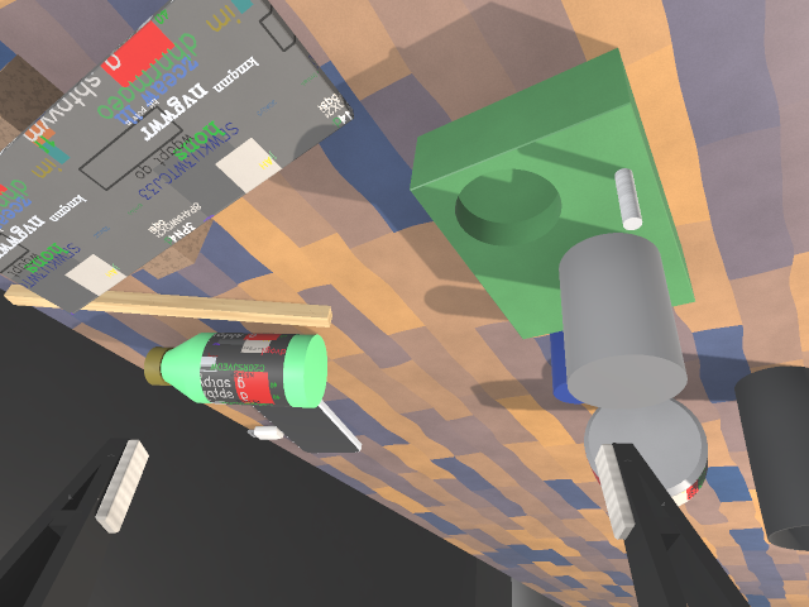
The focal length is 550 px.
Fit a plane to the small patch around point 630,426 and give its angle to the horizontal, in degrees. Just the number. 90
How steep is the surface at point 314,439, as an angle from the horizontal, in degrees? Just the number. 0
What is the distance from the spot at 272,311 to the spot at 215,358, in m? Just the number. 0.056
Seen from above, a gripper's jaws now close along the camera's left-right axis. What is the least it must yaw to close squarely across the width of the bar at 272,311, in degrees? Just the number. 83
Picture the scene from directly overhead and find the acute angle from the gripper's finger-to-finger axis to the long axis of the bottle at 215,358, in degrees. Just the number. 7
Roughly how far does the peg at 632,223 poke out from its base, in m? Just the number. 0.028
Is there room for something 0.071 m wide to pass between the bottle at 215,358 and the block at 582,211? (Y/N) Y
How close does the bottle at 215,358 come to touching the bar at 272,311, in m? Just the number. 0.012
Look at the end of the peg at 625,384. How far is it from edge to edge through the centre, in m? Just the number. 0.047
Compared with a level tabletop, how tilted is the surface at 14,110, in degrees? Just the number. 90
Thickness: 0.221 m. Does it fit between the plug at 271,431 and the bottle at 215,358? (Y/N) N
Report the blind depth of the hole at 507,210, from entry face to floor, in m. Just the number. 0.015
